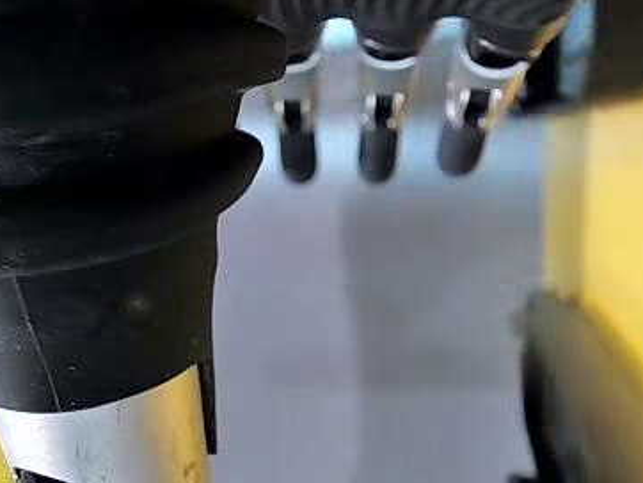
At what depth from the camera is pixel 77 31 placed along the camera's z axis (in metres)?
0.048

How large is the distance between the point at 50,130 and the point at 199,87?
15 mm

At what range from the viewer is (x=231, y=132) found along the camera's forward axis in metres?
0.070

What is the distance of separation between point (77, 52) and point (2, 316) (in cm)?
3.0

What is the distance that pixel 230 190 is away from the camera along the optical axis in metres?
0.067

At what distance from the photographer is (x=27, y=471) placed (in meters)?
0.068

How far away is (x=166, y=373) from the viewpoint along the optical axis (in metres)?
0.069

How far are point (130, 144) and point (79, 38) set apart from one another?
11mm

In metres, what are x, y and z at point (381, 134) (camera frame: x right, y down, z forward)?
(0.019, -0.035, 0.182)

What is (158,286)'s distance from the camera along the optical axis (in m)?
0.064

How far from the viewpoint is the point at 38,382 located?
0.063 m

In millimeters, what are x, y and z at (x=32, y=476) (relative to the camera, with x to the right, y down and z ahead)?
(-38, 31, 68)

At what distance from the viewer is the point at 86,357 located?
0.206ft

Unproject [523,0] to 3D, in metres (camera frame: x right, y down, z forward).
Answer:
(0.036, -0.043, 0.102)

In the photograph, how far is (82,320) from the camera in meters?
0.061
